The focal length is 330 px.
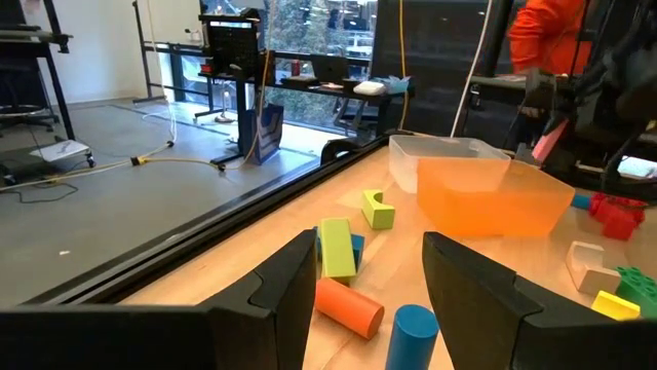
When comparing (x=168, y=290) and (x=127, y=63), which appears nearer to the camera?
(x=168, y=290)

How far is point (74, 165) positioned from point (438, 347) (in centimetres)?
323.4

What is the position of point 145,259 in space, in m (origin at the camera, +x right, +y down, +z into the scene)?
(-0.187, 0.071, 0.330)

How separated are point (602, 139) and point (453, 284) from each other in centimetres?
49.5

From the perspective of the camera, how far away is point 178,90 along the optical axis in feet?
13.883

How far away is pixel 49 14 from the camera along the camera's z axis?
211.9 cm

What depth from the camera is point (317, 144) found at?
11.611ft

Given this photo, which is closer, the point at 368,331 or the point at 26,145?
the point at 368,331

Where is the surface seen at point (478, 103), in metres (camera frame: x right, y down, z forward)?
(0.499, -0.290, 1.122)

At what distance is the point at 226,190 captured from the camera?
8.085 feet

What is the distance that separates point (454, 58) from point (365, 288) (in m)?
3.061

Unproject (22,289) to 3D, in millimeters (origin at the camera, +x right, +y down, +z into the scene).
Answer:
(-1348, 437, 1434)

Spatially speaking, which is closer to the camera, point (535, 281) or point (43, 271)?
point (535, 281)

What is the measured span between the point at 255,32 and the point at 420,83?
1.632 metres

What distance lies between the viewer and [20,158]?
244.5 centimetres

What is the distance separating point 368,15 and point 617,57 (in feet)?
10.561

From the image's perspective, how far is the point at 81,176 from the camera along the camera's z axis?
8.148 ft

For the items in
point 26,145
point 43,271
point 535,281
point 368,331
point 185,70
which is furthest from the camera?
point 185,70

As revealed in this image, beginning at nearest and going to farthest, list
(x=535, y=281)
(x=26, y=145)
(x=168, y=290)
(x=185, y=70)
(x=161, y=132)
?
(x=168, y=290) < (x=535, y=281) < (x=26, y=145) < (x=161, y=132) < (x=185, y=70)

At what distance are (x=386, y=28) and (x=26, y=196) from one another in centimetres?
308.7

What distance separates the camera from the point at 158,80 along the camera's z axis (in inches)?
168.12

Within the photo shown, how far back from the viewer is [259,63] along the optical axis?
227.4 cm

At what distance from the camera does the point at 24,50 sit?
231.5 centimetres
